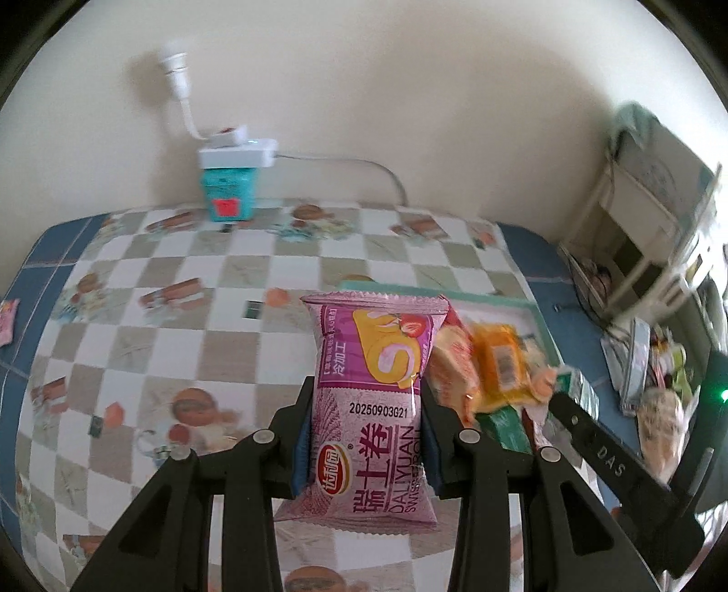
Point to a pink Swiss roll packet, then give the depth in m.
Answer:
(371,387), 0.092 m

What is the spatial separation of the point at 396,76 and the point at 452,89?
95 millimetres

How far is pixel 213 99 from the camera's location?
0.926ft

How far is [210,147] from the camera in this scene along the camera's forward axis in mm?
311

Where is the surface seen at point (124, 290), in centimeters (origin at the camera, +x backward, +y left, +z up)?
(-28.4, 33.1, 3.1)

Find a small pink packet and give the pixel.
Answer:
(7, 319)

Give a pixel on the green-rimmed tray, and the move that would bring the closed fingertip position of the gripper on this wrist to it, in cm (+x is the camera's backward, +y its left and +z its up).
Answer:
(538, 320), offset (-22.4, -26.0, 2.3)

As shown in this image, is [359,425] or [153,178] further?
[153,178]

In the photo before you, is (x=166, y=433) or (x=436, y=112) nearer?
(x=166, y=433)

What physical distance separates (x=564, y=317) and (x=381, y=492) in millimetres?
486

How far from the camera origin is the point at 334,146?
0.393m

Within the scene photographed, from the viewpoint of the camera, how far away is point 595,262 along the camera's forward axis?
630mm

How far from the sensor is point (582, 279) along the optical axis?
0.502m

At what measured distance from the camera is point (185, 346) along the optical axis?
0.263 metres

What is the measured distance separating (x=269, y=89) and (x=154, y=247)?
11.72 inches

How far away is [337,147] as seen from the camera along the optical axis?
1.295 feet

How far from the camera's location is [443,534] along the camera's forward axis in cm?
19.3

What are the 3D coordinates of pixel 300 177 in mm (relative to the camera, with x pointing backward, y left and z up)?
(-429, 105, 230)

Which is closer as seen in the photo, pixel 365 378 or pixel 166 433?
pixel 365 378

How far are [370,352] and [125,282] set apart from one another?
15.62 inches
